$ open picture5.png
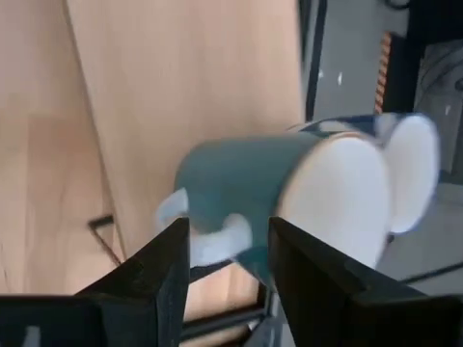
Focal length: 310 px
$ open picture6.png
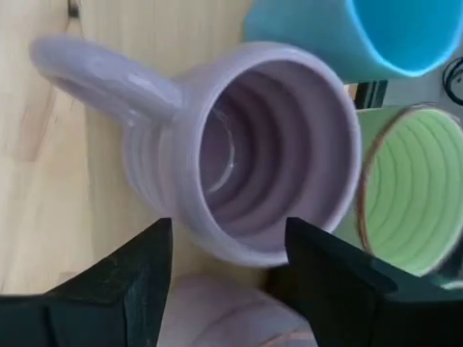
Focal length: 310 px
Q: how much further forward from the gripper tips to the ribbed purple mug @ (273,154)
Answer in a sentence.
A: Projected onto the approach axis, the distance from the fingertips to the ribbed purple mug @ (273,154) comes to 0.063 m.
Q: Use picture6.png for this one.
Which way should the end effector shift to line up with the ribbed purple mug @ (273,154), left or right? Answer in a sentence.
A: With respect to the fingers, the ribbed purple mug @ (273,154) is located on the right.
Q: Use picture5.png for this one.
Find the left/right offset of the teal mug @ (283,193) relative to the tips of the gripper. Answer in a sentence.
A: With respect to the gripper tips, the lateral displacement of the teal mug @ (283,193) is 0.029 m to the right.
